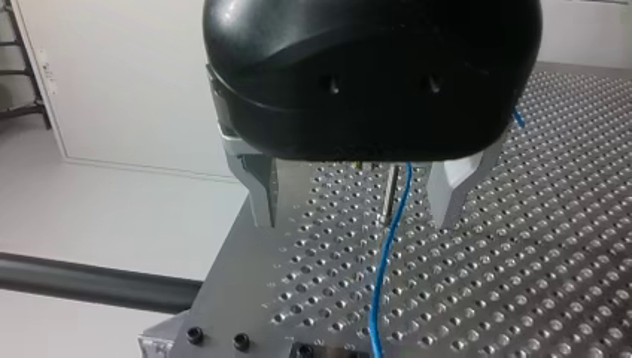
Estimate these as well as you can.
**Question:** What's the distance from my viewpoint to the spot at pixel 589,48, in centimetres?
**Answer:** 117.3 cm

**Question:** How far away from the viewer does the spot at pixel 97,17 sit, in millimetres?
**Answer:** 1348 mm

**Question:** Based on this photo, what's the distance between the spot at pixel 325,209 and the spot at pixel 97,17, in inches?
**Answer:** 49.6 in

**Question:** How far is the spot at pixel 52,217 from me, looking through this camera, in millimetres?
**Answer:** 1426 mm

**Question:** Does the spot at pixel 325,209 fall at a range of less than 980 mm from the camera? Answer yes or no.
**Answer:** Yes

